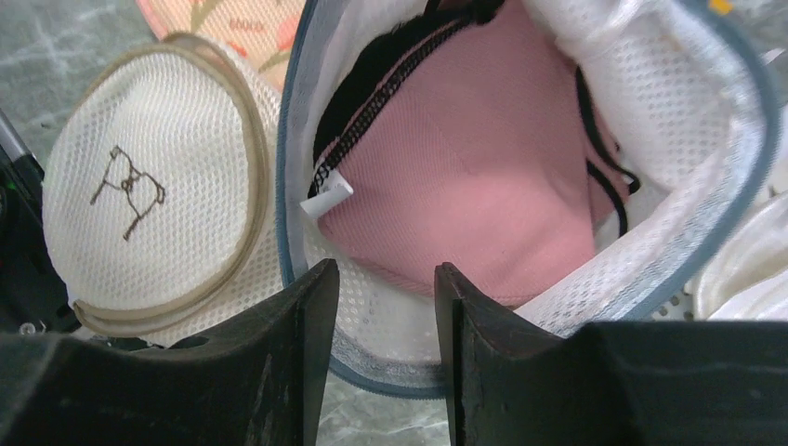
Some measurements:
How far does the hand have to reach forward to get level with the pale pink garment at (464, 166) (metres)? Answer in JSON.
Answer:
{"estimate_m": 0.058}
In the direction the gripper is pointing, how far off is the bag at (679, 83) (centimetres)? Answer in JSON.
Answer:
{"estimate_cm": 5.1}
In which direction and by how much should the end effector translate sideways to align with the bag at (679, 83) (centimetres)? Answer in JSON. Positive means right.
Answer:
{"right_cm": 10.8}
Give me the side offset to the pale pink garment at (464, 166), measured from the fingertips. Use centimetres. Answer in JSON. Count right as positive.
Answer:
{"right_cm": 3.5}
